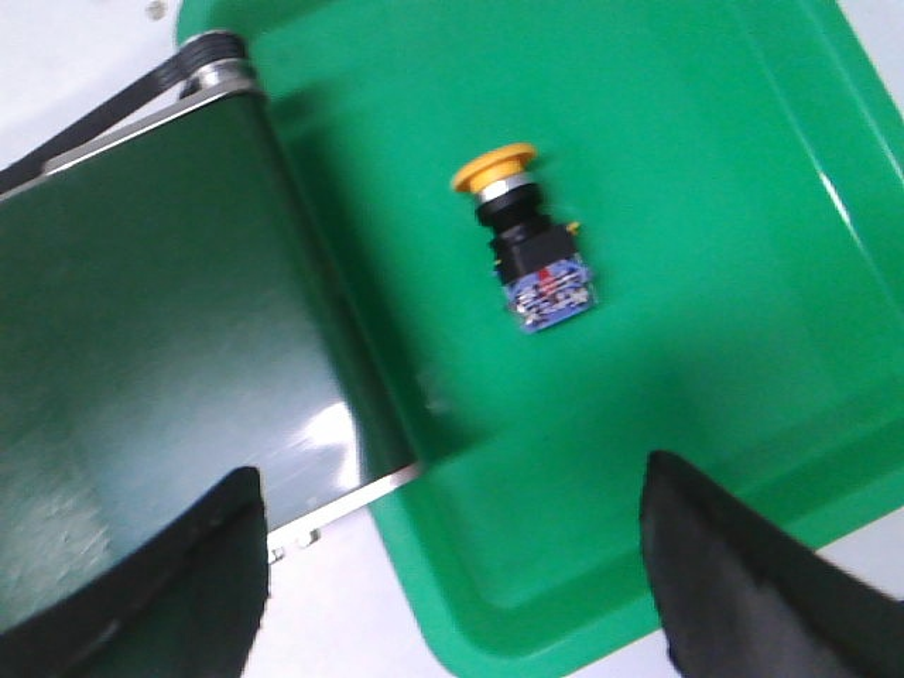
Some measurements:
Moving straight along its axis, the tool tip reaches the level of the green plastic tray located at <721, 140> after 0.23 m.
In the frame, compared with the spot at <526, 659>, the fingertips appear higher.
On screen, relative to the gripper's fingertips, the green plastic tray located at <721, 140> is higher.
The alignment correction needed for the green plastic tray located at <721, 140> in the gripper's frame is 0.12 m right and 0.04 m up.
